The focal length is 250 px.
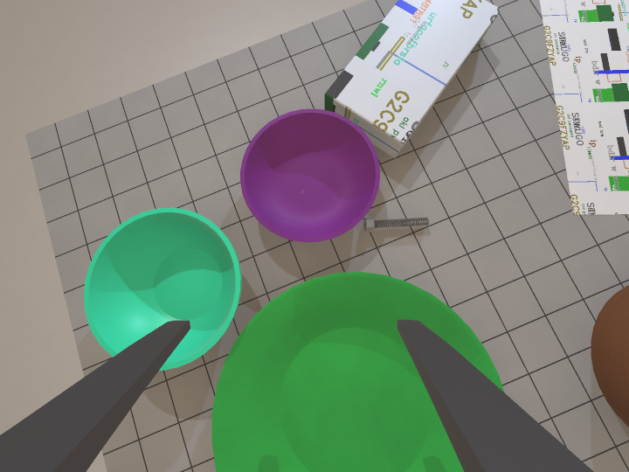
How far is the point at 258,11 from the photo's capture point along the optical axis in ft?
3.677

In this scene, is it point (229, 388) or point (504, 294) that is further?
point (504, 294)

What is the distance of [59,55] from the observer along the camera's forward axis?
112.5cm

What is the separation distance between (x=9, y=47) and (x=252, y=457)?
1.947 metres

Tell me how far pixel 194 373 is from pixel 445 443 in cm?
17.1

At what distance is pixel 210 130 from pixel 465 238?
215 millimetres

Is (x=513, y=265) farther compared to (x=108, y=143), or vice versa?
(x=108, y=143)

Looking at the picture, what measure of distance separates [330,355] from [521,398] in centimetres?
13.0

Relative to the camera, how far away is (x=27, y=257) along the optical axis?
0.992 meters

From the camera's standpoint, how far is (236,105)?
0.676 ft

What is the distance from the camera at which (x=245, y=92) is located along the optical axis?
0.208 metres

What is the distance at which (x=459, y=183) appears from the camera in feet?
0.622

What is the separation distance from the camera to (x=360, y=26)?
213 millimetres

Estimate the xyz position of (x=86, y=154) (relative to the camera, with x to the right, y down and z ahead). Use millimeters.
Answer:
(-186, -67, 205)

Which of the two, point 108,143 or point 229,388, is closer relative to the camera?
point 229,388

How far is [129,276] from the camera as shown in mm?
175

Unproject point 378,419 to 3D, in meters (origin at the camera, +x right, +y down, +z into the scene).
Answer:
(0.042, 0.120, 0.164)
